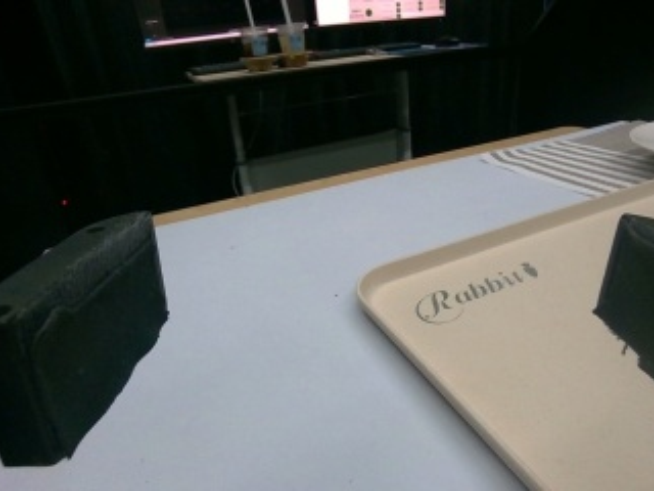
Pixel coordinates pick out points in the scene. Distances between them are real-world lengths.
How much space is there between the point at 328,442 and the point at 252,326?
110mm

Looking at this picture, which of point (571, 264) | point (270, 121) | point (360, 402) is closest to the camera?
point (360, 402)

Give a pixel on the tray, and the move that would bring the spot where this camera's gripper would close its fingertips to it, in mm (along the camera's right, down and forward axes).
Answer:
[530,408], offset (80, 75, 92)

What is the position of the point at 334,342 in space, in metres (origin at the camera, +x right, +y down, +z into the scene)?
(0.005, 0.059, 0.268)

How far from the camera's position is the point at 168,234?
1.506 feet

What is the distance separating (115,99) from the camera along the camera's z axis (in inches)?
46.42

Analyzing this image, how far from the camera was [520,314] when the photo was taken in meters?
0.268

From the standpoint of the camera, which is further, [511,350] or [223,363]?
[223,363]

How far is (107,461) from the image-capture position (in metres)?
0.210

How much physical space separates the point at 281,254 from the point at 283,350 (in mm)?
132

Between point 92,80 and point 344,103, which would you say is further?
point 344,103

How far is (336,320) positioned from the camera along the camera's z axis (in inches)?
11.41

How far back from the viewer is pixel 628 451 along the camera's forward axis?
0.578 ft

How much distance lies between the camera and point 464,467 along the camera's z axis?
0.596ft

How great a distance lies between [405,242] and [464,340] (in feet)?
0.465

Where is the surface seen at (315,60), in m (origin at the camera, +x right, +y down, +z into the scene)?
(-0.037, -0.619, 1.487)

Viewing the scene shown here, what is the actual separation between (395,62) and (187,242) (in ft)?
3.813

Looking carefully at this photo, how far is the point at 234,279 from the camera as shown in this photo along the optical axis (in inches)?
14.00
